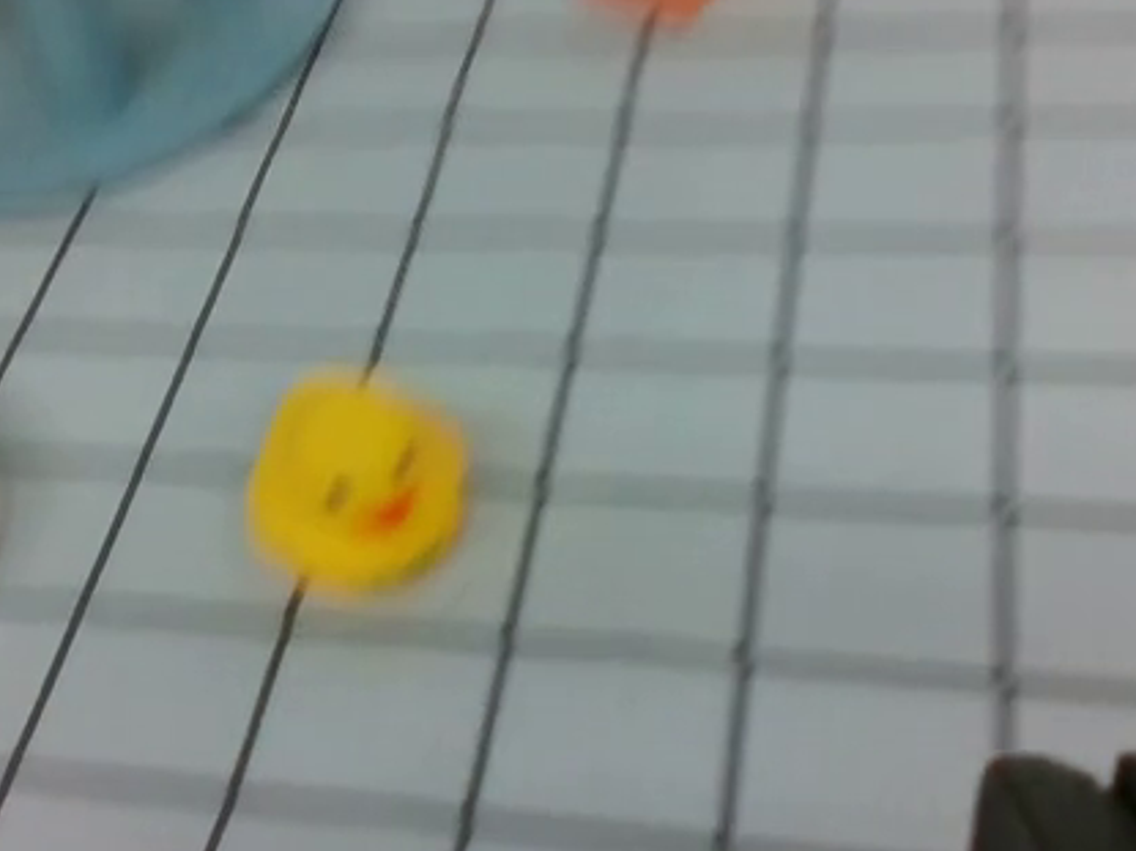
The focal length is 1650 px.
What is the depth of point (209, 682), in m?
0.351
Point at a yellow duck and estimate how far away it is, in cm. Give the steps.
Position in the image: (359, 474)
Opposite edges: (265, 440), (452, 543)
Size in the image = √((452 - 265)² + (543 - 440)²) = 213 px
Real size ≈ 4.6 cm
Depth = focal length × real size / size in the image = 1650 × 4.6 / 213 = 35.6 cm
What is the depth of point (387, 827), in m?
0.323
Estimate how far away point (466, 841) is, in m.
0.318
